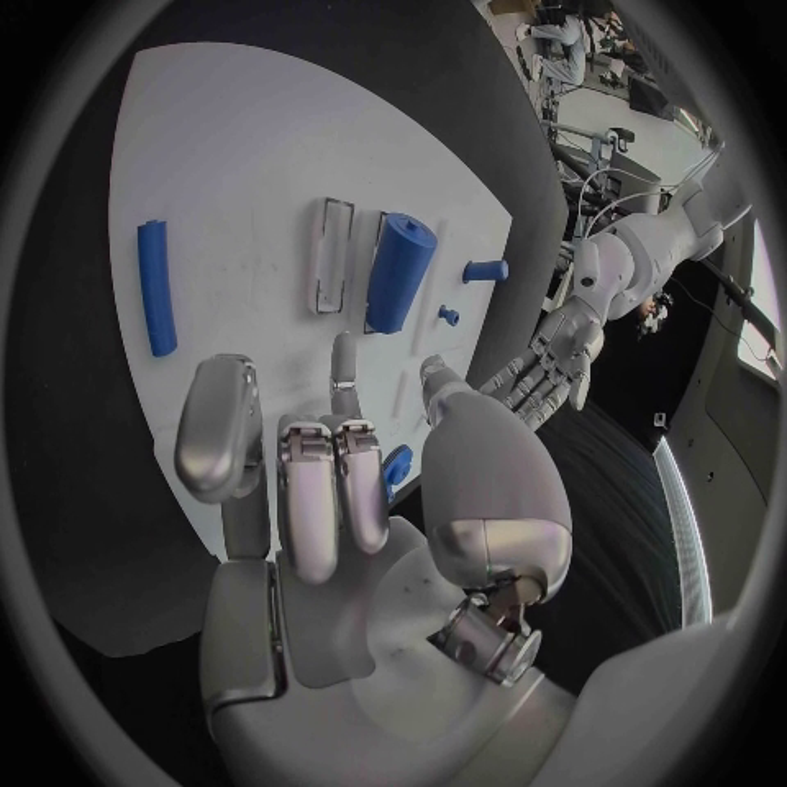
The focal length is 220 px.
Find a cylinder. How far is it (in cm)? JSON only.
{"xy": [399, 271], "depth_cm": 12.3}
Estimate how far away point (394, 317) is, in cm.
14.3
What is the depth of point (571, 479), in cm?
104.3
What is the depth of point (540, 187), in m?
0.276
